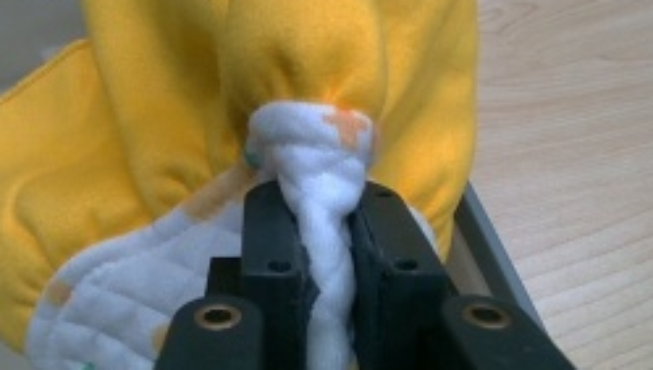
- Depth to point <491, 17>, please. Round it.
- Around 37 cm
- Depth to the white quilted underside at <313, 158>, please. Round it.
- Around 9 cm
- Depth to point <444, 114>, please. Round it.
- Around 12 cm
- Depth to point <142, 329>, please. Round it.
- Around 11 cm
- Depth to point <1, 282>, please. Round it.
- Around 14 cm
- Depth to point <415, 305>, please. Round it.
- Around 8 cm
